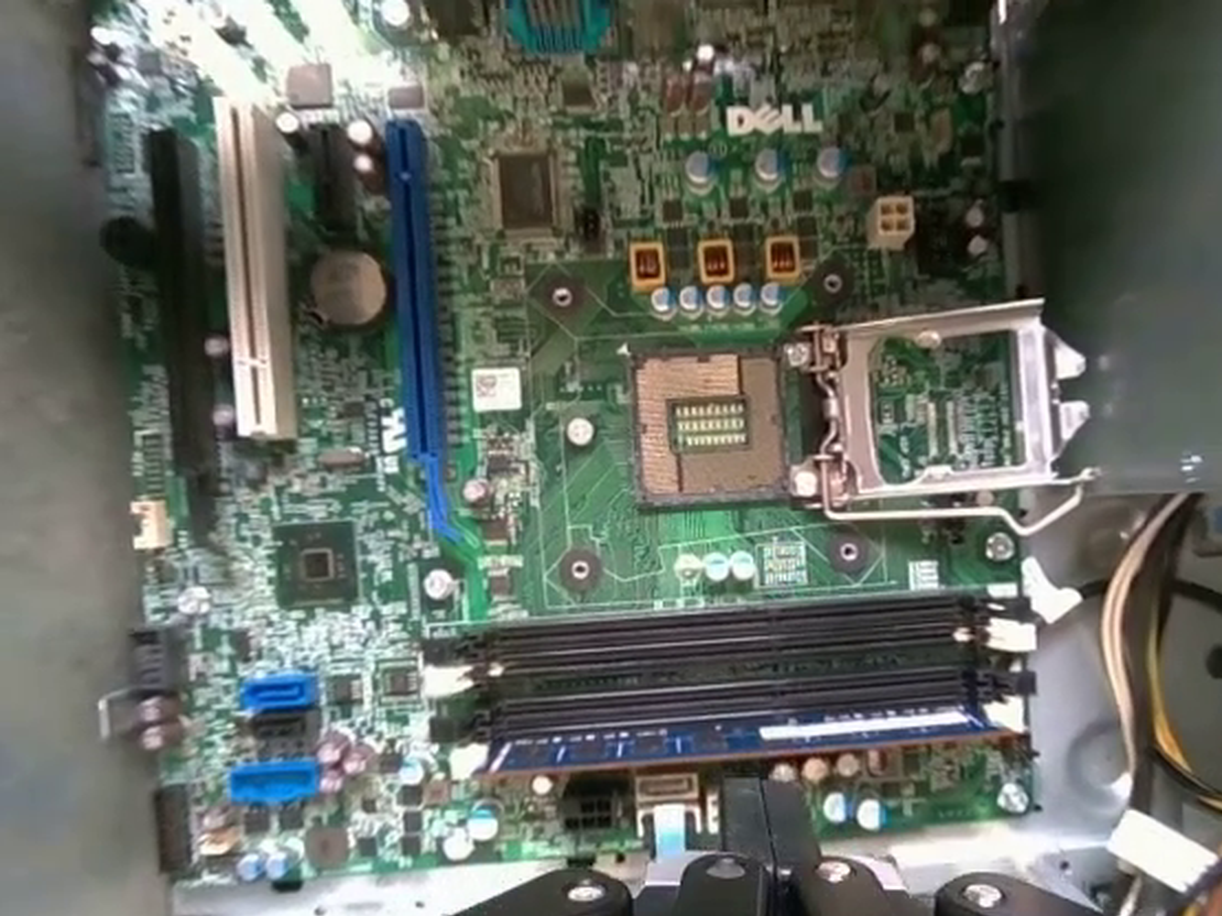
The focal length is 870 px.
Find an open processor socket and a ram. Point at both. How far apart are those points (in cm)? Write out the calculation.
Open processor socket: at (705, 426), depth ≈ 24.1 cm
Ram: at (738, 743), depth ≈ 22.5 cm
Difference across the image ≈ 8.5 cm
Depth difference = 24.1 − 22.5 = 1.6 cm
Distance = √(difference across the image² + depth difference²) = √(8.5² + 1.6²) = 8.6 cm
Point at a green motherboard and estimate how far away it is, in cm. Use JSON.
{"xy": [564, 507], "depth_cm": 24.1}
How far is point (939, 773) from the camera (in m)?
0.25
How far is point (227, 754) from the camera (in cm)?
23.9
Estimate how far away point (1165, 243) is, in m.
0.18
